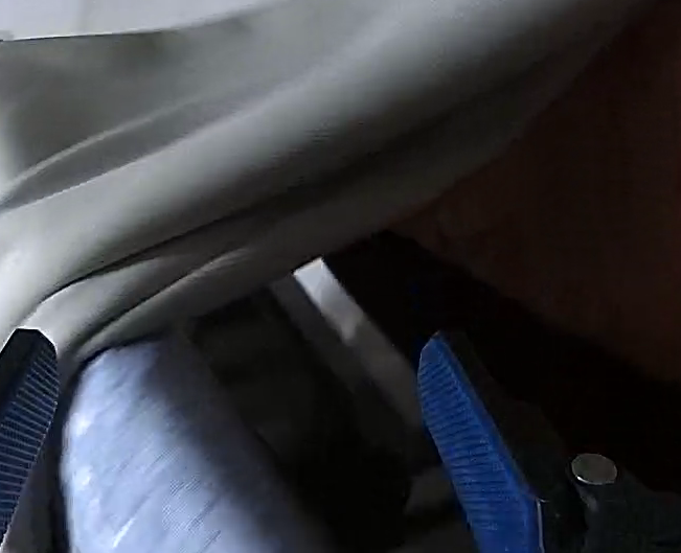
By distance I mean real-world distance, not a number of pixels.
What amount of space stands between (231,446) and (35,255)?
76 mm

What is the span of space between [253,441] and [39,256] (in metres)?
0.07

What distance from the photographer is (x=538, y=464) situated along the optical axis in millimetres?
85

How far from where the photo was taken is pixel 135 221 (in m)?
0.14

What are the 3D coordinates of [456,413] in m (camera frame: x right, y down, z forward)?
(0.019, 0.023, 0.103)

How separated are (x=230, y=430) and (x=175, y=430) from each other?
0.037 feet

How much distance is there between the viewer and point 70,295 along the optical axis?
14.5cm

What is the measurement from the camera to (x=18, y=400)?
3.79 inches

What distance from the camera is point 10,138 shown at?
0.623 ft

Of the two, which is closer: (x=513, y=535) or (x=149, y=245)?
(x=513, y=535)

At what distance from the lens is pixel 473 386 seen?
10.2cm

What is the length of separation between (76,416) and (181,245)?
0.05m

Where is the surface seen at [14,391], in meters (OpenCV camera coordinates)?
(-0.053, 0.021, 0.096)

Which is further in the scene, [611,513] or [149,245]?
[149,245]

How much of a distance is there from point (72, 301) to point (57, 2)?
199.0 centimetres

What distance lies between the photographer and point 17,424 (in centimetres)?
9.6

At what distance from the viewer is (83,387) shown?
14.3 cm

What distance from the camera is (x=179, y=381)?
0.438 feet

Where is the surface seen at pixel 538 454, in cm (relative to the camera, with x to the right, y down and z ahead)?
(2.9, 2.6, 8.7)
